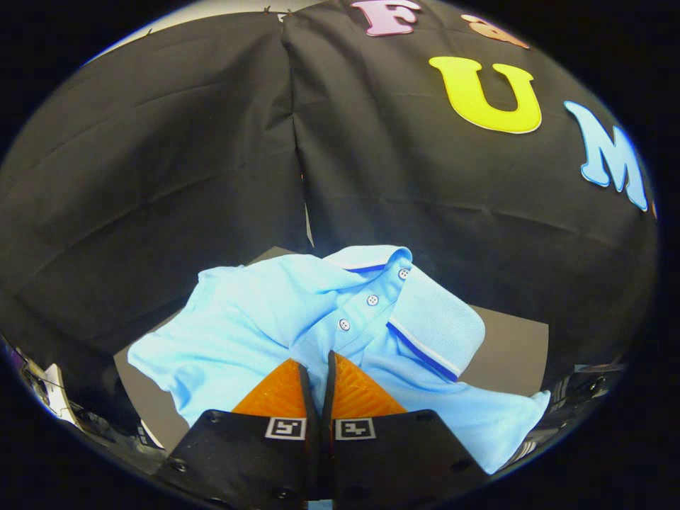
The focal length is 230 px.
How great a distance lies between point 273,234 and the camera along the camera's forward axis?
722 mm

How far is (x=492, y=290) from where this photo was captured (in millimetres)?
656

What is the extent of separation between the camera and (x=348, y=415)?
0.07 m

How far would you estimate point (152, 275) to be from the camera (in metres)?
0.49

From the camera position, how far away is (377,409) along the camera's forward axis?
0.07 m

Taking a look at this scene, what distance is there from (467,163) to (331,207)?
0.47 m

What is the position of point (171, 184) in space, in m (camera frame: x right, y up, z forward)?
(-0.433, 0.219, 0.460)

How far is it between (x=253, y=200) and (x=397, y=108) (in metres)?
0.53

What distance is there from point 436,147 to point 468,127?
129mm

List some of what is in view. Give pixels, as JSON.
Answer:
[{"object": "crumpled light-blue polo shirt", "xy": [289, 319]}]

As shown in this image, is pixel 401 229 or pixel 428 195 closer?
pixel 428 195

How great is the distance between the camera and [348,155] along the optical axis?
658mm

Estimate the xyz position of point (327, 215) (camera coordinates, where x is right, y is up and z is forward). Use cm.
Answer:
(-4.2, 15.6, 79.1)

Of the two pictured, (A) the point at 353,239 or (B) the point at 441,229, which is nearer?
(B) the point at 441,229

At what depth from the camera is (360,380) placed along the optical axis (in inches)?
4.02

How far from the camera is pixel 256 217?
659 millimetres

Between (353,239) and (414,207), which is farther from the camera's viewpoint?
(353,239)

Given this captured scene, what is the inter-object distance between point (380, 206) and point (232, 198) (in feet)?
1.48
